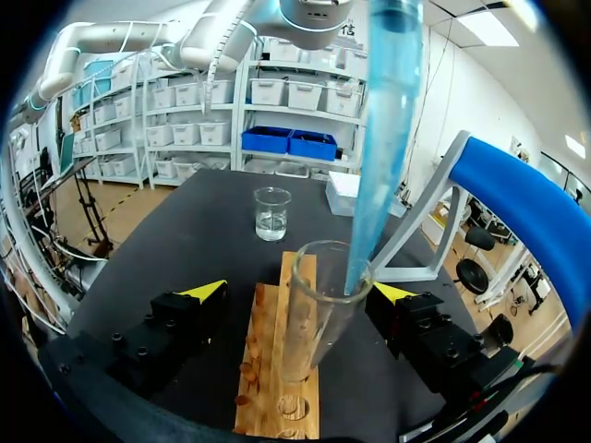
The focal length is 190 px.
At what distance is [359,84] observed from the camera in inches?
63.81

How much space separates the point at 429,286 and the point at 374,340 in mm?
174

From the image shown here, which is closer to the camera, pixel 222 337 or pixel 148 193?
pixel 222 337

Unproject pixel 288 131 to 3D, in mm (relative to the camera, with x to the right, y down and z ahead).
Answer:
(-123, -934, 2018)

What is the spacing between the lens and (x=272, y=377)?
10.6 centimetres

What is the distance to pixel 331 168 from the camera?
87.37 inches

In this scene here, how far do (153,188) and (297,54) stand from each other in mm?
2165

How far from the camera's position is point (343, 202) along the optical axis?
0.452 metres

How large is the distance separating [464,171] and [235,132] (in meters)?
1.775

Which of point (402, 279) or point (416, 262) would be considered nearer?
point (402, 279)

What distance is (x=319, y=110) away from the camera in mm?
1546

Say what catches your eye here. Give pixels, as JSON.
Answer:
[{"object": "wooden rack", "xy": [269, 369]}, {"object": "beaker", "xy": [272, 211]}, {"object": "clear test tube", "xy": [318, 305]}]

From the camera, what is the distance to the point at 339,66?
1354 millimetres

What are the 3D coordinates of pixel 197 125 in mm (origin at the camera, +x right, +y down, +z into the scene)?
(-1038, -910, 1626)

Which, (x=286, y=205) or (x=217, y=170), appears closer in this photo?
(x=286, y=205)

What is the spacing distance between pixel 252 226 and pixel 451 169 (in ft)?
1.192

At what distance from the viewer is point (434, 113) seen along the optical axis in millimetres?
1826

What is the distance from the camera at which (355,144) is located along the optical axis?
200.7 centimetres
